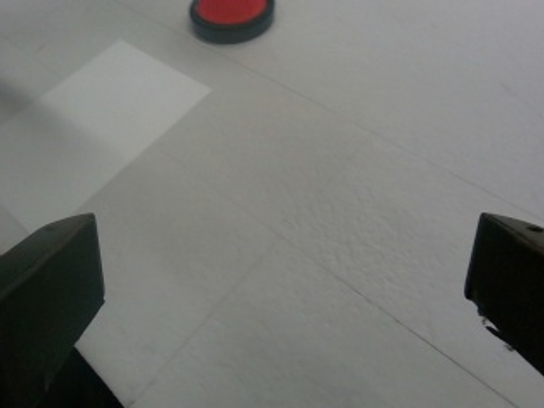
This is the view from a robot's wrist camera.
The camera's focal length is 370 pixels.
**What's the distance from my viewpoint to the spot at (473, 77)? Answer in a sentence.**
The spot at (473, 77) sits 255 millimetres from the camera.

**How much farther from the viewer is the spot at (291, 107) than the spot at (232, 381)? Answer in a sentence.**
Along the depth axis, the spot at (291, 107) lies beyond the spot at (232, 381) by 84 millimetres.

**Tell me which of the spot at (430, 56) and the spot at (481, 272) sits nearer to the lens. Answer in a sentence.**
Between the spot at (481, 272) and the spot at (430, 56), the nearer to the camera turns out to be the spot at (481, 272).

